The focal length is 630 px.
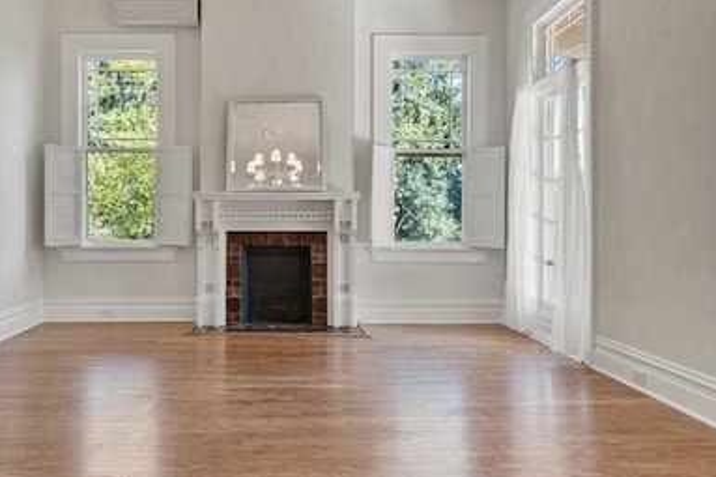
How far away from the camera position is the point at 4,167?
468 centimetres

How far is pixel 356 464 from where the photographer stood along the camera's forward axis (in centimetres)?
236

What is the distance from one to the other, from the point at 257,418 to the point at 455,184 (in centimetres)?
365

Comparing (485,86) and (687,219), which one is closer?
(687,219)

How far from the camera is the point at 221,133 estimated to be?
217 inches

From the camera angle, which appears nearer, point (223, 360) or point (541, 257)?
point (223, 360)

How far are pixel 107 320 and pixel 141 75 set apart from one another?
229 cm

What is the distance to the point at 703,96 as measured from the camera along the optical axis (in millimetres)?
3089

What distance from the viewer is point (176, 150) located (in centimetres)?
550

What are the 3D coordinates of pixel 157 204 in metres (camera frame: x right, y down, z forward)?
(-1.82, -0.31, 5.51)

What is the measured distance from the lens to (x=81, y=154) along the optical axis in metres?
5.50

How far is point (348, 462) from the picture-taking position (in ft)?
7.81

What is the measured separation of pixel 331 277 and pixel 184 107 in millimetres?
2070

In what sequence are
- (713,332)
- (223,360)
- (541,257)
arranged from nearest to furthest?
(713,332) → (223,360) → (541,257)

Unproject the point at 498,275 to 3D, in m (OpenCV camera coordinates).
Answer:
(1.25, 0.34, 5.98)

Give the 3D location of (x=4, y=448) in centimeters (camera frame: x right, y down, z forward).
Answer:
(-141, 83, 238)

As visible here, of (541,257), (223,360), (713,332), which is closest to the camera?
(713,332)

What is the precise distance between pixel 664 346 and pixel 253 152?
345cm

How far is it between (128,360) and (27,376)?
66cm

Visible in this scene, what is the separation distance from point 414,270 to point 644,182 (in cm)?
259

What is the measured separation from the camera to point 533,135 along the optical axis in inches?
205

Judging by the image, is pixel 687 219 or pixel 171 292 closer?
pixel 687 219

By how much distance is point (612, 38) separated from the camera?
3957 millimetres
